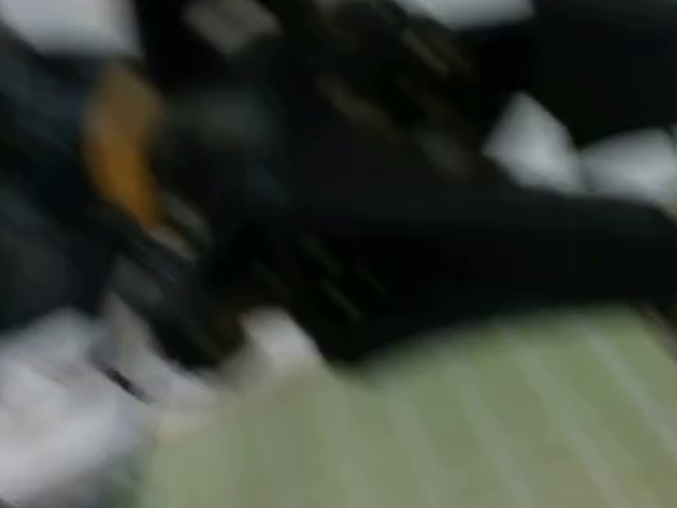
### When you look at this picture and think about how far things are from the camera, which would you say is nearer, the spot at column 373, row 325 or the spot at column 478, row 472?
The spot at column 373, row 325

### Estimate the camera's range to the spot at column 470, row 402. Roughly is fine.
643 mm

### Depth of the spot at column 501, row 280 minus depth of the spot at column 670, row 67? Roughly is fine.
-29 mm

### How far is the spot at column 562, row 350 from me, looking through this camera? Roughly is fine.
644 mm

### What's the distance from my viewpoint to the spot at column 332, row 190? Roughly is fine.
184 mm

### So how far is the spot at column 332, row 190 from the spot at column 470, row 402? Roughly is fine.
476 mm

